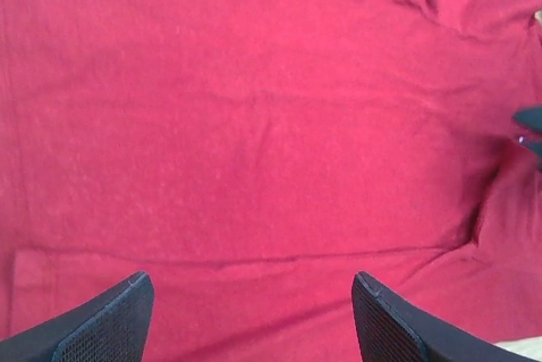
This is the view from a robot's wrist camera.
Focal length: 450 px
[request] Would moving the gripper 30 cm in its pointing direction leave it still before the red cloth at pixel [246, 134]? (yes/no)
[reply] No
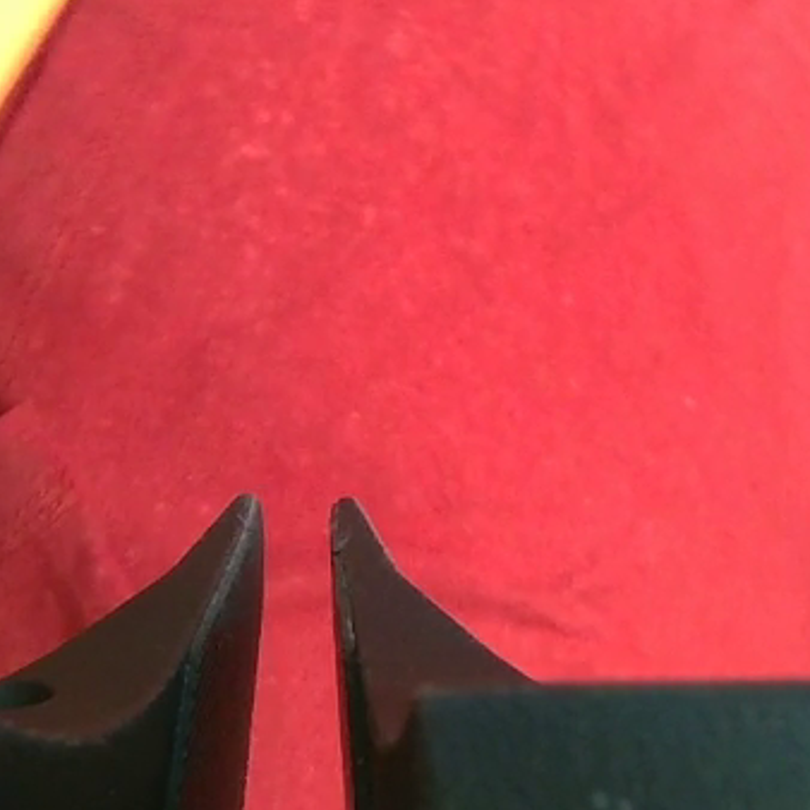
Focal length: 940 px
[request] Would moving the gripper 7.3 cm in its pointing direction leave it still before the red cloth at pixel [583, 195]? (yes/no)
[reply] Yes
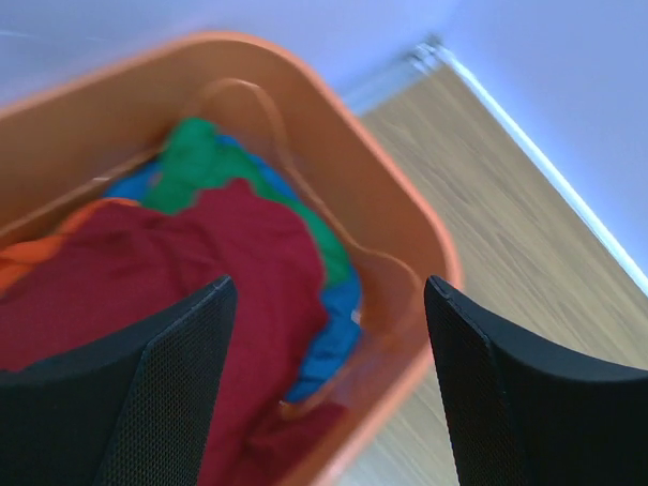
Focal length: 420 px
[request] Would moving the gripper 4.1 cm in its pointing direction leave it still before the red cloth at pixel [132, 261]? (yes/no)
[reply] Yes
